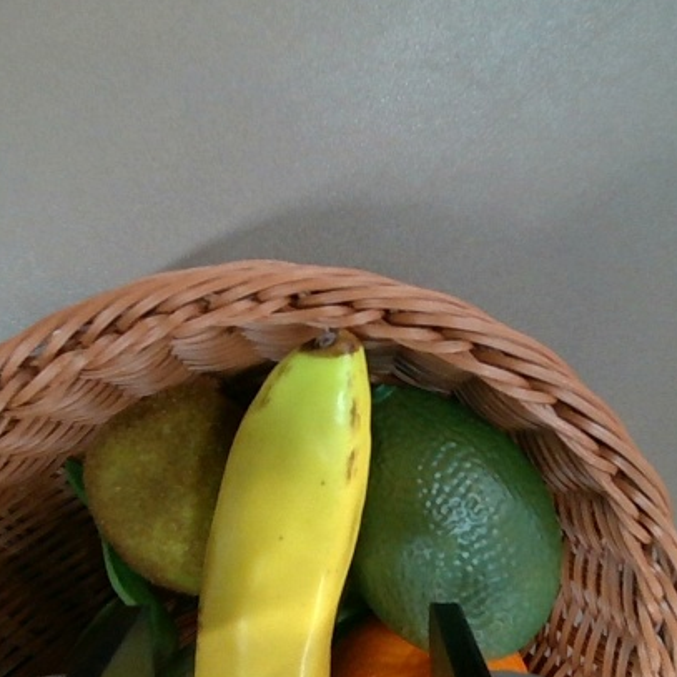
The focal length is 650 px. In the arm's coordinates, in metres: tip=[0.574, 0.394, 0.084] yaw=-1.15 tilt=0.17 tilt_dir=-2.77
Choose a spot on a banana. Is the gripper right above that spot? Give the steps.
Banana: at (276, 607)
Where the gripper would land: (289, 627)
Gap right in the image ≈ -0.002 m
Gap up in the image ≈ 0.010 m
Image right, in the arm's axes = (cos(yaw), sin(yaw)) = (cos(-1.15), sin(-1.15)) = (0.408, -0.913)
Image up, in the arm's axes = (-sin(yaw), cos(yaw)) = (0.913, 0.408)
Move = gap right × image right + gap up × image up = -0.002 × (0.408, -0.913) + 0.010 × (0.913, 0.408) = (0.008, 0.006) m
New position = tip + move = (0.574, 0.394) + (0.008, 0.006) = (0.582, 0.400) m
Distance to move = √(0.008² + 0.006²) = 0.010 m
Lined up (within 0.02 m)? 0.010 < 0.02, so yes
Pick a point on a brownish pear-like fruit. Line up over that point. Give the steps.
Brownish pear-like fruit: at (163, 483)
Where the gripper would land: (289, 627)
Gap right in the image ≈ -0.037 m
Gap up in the image ≈ 0.028 m
Image right, in the arm's axes = (cos(yaw), sin(yaw)) = (cos(-1.15), sin(-1.15)) = (0.408, -0.913)
Image up, in the arm's axes = (-sin(yaw), cos(yaw)) = (0.913, 0.408)
Move = gap right × image right + gap up × image up = -0.037 × (0.408, -0.913) + 0.028 × (0.913, 0.408) = (0.010, 0.045) m
New position = tip + move = (0.574, 0.394) + (0.010, 0.045) = (0.584, 0.439) m
Distance to move = √(0.010² + 0.045²) = 0.046 m
Lined up before moving (within 0.02 m)? 0.046 ≥ 0.02, so no
